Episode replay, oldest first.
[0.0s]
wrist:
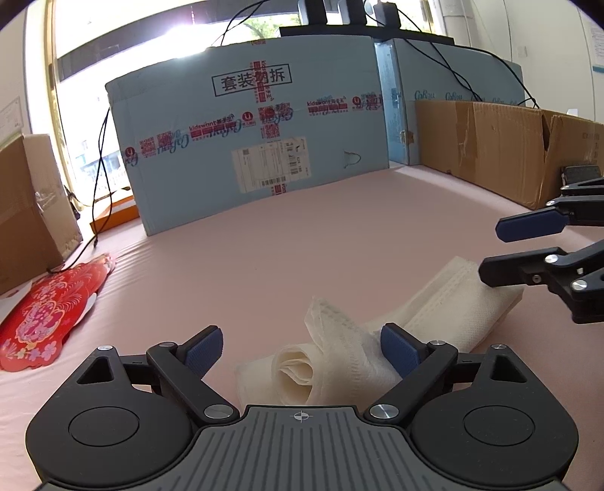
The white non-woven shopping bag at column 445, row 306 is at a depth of 6 inches.
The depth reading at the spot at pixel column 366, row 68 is 17 inches.
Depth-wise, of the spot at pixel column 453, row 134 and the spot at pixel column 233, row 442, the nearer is the spot at pixel column 233, row 442.
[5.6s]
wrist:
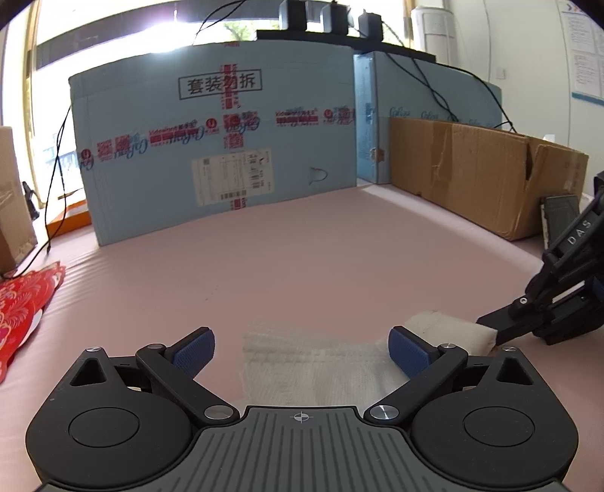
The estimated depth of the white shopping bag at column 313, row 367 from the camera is 7 inches.
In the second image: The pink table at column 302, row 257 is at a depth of 12 inches.
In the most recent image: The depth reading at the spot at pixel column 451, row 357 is 3 inches.
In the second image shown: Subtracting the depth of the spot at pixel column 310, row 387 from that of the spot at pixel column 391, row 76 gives 12 inches.
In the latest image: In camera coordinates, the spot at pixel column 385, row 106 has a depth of 19 inches.
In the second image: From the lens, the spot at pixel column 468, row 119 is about 22 inches away.
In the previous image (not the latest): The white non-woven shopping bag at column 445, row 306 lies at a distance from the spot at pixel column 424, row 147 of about 19 inches.
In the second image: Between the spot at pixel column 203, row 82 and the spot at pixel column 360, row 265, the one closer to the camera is the spot at pixel column 360, row 265.
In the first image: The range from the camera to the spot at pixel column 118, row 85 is 12 inches.
